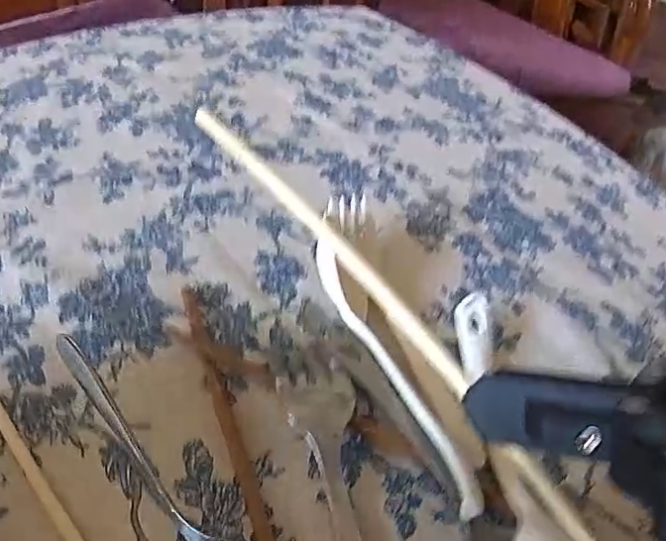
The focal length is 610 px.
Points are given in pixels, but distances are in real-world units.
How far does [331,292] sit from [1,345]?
14.3 cm

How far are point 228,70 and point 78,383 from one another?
0.351m

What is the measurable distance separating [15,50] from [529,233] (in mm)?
513

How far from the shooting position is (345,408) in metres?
0.208

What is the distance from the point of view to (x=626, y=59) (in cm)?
118.6

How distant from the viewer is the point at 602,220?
15.11 inches

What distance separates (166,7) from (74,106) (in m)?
0.711

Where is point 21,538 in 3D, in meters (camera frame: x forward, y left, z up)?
(0.165, 0.101, -0.084)

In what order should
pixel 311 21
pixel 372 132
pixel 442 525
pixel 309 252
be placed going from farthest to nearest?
pixel 311 21 > pixel 372 132 > pixel 309 252 > pixel 442 525

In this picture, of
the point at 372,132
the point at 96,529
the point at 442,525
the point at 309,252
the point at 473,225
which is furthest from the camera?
the point at 372,132

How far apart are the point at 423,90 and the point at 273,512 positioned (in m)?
0.412

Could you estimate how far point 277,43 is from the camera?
571mm

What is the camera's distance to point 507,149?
17.46 inches

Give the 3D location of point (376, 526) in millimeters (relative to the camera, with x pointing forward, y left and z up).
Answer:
(189, -16, -84)

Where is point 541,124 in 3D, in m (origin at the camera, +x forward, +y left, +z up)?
(0.501, -0.181, 0.133)

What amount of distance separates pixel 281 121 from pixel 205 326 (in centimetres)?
21.5

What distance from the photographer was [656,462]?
0.335ft

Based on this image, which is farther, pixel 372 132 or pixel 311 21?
pixel 311 21

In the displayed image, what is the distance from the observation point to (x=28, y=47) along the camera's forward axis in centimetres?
54.8

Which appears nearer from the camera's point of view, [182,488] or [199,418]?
[182,488]

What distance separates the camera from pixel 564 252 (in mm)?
342

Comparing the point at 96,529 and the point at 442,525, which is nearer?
the point at 96,529

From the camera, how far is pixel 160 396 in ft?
0.720
